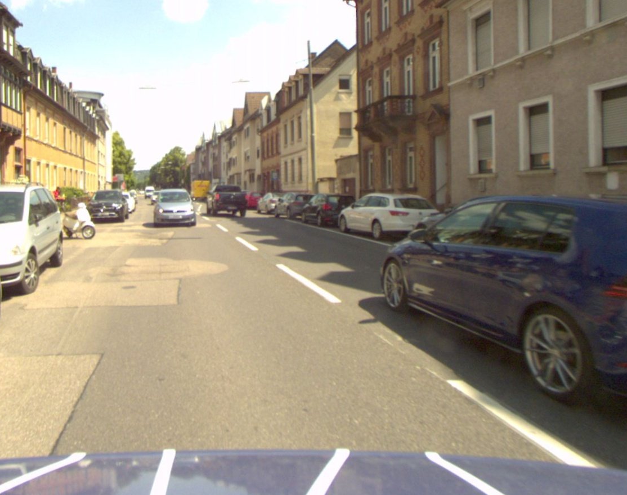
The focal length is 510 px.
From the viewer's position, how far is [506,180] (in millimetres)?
17360

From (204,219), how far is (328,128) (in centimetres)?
1635

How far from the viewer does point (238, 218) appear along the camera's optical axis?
2706cm

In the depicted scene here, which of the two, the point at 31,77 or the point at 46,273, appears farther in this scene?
the point at 31,77

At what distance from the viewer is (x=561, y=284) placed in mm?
4209

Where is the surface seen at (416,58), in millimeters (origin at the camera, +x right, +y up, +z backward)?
(3858, 7741, -22228)

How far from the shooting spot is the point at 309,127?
38207 millimetres

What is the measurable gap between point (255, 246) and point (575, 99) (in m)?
8.68

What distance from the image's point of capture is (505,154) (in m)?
17.4

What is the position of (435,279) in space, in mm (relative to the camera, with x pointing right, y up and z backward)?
(1107, -297, -5762)

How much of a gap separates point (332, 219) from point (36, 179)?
63.5ft

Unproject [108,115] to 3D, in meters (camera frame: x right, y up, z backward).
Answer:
(-29.04, 18.68, -66.98)

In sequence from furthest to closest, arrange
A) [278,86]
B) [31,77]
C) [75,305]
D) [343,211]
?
[278,86]
[31,77]
[343,211]
[75,305]

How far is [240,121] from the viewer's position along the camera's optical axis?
6981 cm

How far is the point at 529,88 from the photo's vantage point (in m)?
16.2

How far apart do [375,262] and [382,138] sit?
14843mm

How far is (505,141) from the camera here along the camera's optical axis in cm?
1730

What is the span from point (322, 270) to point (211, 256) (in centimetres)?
302

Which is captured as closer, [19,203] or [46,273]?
[19,203]

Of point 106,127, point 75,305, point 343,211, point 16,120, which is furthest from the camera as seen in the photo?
point 106,127

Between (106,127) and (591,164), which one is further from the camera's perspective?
(106,127)

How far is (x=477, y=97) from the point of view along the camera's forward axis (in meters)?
18.5

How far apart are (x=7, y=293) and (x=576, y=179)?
13.7 metres
